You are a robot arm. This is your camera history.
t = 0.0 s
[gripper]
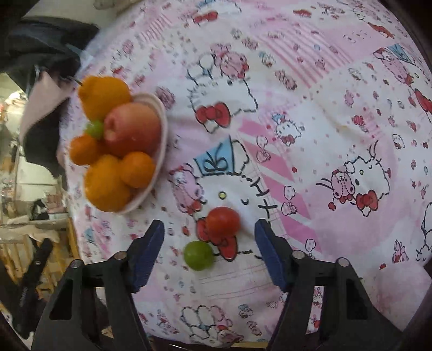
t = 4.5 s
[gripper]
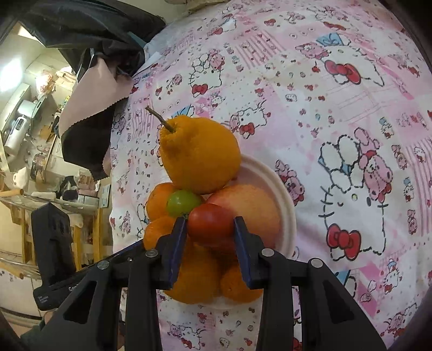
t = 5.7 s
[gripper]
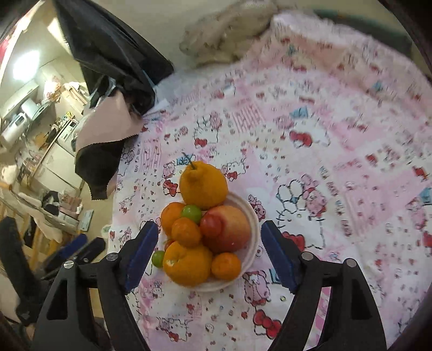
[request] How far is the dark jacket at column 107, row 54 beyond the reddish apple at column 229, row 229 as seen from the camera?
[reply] 32.4 cm
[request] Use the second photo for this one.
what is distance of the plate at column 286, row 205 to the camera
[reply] 15.2 cm
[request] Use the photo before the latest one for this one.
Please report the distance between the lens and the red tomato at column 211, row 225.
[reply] 11.4 cm
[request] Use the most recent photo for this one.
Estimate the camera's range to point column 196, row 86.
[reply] 75.0 cm
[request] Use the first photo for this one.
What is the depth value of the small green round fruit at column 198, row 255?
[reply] 16.0 cm
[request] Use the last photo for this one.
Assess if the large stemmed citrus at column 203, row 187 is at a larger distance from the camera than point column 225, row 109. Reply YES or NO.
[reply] NO
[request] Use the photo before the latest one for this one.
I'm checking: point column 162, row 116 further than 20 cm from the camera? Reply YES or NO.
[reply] YES
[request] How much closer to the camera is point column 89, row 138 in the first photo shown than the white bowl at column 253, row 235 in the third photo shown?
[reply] 8.2 cm
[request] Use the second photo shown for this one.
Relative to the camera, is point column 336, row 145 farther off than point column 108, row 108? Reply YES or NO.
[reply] NO
